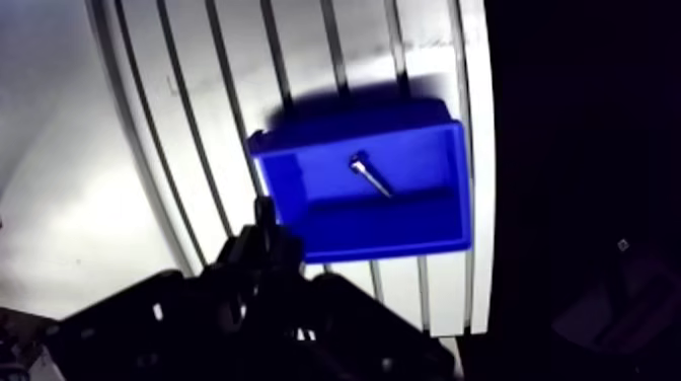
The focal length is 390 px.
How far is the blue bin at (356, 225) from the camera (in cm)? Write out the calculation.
Real size ≈ 11.6 cm
Opposite edges: (353, 112), (370, 258)
Size in pixels = √((370 − 353)² + (258 − 112)²) = 147 px
Depth = focal length × real size ÷ size in pixels = 390 × 11.6 ÷ 147 = 30.8 cm
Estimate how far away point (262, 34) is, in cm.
30.2
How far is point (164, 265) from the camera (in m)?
0.436
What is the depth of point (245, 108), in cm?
33.6
